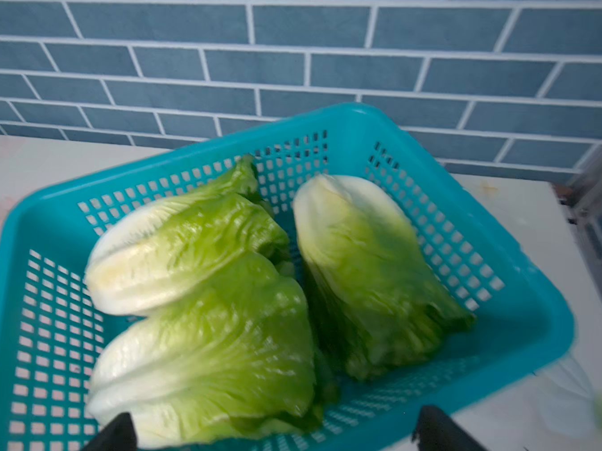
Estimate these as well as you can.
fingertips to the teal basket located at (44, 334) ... 22 cm.
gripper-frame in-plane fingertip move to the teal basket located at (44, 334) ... 17 cm left, 7 cm down.
